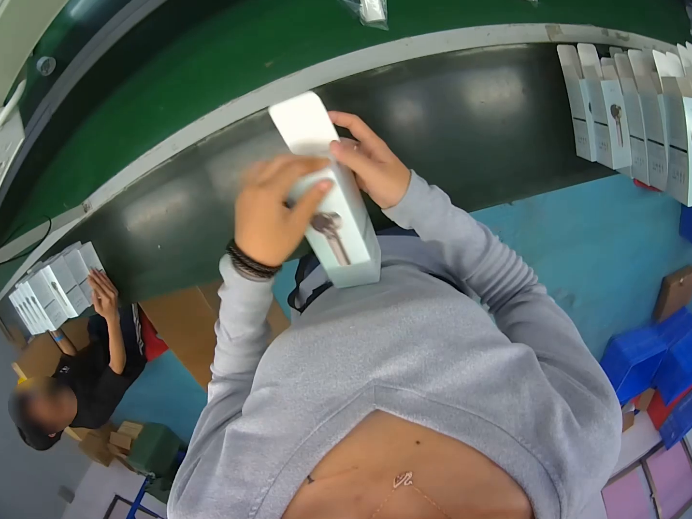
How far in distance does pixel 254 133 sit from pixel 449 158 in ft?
1.183

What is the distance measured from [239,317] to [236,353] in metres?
0.055

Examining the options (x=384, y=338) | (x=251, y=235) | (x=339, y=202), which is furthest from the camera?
(x=339, y=202)

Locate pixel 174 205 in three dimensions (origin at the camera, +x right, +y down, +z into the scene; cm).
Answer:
(-38.1, -12.2, 58.0)

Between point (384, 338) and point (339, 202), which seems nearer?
point (384, 338)

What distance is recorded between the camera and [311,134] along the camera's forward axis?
11.79 inches

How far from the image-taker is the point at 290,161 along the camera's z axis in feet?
0.863

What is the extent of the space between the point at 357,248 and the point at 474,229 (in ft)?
0.450

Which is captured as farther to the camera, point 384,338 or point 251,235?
point 251,235

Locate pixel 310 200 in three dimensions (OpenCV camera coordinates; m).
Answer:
(-0.034, -0.056, 0.279)

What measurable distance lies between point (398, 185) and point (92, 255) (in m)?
0.871

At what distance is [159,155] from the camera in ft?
1.687

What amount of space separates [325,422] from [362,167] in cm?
22.4

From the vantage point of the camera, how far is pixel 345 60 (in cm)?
42.4

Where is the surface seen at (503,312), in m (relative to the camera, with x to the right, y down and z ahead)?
(0.193, 0.064, 0.324)

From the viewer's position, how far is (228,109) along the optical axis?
1.549 feet

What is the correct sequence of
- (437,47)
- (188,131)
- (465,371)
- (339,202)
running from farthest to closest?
(188,131)
(437,47)
(339,202)
(465,371)

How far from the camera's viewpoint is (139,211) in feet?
1.921

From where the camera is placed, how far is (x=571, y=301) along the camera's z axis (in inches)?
55.64

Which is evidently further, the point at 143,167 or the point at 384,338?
the point at 143,167

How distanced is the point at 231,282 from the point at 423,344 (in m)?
0.188

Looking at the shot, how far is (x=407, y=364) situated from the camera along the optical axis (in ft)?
0.661

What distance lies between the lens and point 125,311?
1.010 metres
